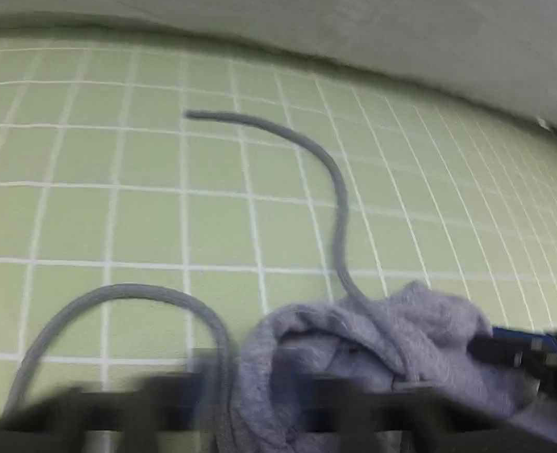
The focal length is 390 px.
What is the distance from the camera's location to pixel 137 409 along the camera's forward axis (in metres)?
0.08

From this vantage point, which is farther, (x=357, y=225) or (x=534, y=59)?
(x=534, y=59)

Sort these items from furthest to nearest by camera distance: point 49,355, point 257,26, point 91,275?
point 257,26
point 91,275
point 49,355

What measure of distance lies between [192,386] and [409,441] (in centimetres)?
5.9

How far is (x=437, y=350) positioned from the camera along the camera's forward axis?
0.18m

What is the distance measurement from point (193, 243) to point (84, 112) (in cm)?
11.9

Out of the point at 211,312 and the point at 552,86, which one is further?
the point at 552,86

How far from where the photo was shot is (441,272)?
0.26m

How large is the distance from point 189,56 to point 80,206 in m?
0.18

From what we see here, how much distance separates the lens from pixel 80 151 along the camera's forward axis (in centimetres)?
20.4

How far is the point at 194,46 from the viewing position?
0.31 meters

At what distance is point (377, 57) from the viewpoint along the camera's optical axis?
351 millimetres

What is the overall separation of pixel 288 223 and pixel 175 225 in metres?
0.07

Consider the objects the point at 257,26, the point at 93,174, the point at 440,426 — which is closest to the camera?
the point at 440,426

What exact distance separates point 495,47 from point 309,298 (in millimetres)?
335

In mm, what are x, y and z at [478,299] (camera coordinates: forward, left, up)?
(256, -147, -50)

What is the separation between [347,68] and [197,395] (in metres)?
0.37

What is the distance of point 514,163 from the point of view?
0.43m

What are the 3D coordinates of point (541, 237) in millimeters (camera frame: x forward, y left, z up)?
(359, -290, -4)

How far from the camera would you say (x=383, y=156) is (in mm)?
306

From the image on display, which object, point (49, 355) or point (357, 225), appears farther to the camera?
point (357, 225)

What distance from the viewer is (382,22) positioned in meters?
0.30

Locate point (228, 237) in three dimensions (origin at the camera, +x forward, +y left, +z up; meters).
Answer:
(0.206, 0.026, -0.006)
